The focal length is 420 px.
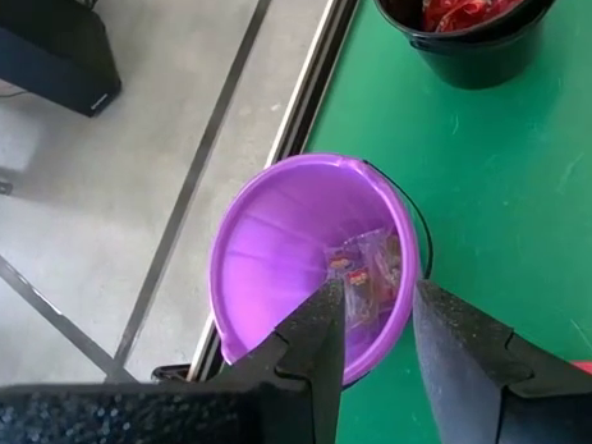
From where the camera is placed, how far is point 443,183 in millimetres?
385

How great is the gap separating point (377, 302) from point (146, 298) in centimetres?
162.6

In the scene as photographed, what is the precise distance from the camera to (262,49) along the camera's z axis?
5.719 ft

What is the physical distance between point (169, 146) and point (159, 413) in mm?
2015

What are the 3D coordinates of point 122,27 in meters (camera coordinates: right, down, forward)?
(-0.931, -1.050, 2.347)

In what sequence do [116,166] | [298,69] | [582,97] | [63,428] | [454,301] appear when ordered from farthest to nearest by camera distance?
[116,166]
[298,69]
[582,97]
[454,301]
[63,428]

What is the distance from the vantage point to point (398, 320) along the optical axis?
0.813ft

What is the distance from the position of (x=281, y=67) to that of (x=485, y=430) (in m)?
1.729

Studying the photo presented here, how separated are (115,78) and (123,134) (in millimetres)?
312

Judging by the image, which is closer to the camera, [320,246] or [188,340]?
[320,246]

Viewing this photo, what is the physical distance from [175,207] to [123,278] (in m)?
0.412

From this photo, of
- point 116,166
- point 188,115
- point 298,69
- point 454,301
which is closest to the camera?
point 454,301

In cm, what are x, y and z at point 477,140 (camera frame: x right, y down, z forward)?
(17.1, -7.7, 37.4)

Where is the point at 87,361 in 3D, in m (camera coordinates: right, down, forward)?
(-0.922, 0.622, 1.943)

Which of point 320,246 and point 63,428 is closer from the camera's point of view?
point 63,428

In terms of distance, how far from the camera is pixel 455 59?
327mm

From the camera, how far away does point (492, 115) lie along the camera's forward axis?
37.1cm

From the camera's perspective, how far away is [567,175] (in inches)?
12.85

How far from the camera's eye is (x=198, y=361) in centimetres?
48.4

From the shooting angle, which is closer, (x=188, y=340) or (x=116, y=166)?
(x=188, y=340)

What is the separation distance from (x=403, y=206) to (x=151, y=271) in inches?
67.98

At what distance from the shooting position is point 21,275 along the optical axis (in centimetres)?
238.1

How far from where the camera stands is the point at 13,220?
253.3 cm
